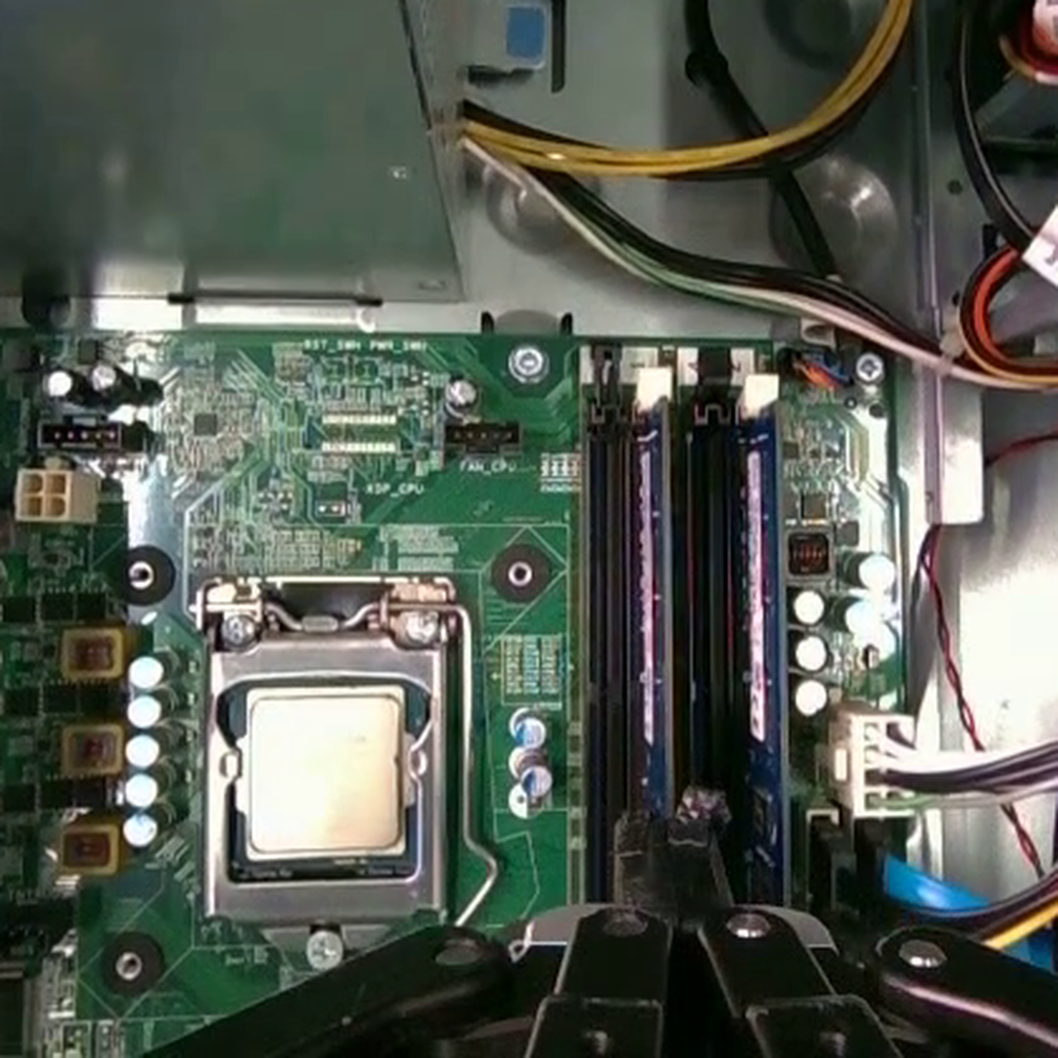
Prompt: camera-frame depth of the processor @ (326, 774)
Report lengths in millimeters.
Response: It's about 193 millimeters away.

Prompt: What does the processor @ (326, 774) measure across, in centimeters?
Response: It measures about 3.0 centimeters.

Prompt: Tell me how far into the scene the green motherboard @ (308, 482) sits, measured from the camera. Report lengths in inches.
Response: The green motherboard @ (308, 482) sits about 8.0 inches away.

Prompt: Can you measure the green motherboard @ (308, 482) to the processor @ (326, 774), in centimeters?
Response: About 5.8 centimeters apart.

